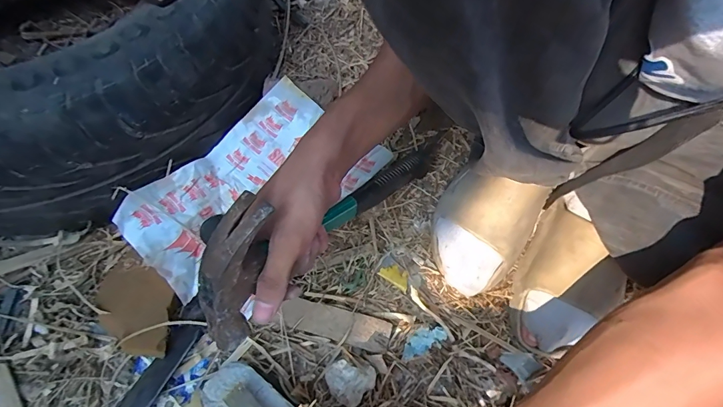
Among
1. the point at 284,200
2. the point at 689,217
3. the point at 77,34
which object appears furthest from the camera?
the point at 77,34

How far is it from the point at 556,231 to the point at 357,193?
0.222 meters

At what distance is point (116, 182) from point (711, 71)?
0.531m

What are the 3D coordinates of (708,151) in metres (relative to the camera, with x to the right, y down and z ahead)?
(0.291, -0.044, 0.313)

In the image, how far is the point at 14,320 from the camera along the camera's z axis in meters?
0.453

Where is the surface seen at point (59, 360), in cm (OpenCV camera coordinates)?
(-33.5, 17.4, 42.3)

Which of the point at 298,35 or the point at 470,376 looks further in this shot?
the point at 298,35

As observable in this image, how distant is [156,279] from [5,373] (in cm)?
18.2

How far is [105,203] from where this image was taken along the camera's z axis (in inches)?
18.36

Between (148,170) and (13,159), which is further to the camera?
(148,170)

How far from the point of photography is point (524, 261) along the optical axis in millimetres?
435

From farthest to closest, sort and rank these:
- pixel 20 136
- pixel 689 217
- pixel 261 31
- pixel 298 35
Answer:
pixel 298 35
pixel 261 31
pixel 20 136
pixel 689 217

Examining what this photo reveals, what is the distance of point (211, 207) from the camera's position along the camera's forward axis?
489 mm

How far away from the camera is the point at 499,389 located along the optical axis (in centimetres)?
38.9

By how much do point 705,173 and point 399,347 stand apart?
13.08 inches

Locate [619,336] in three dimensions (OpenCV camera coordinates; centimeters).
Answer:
(16.9, 8.7, 24.4)

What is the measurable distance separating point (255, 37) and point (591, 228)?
472 mm

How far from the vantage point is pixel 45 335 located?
1.438 ft

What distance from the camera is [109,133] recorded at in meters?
0.402

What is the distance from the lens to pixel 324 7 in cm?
70.2

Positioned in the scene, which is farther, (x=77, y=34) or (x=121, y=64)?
(x=77, y=34)

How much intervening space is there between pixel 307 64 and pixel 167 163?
276mm

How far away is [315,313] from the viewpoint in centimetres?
42.7
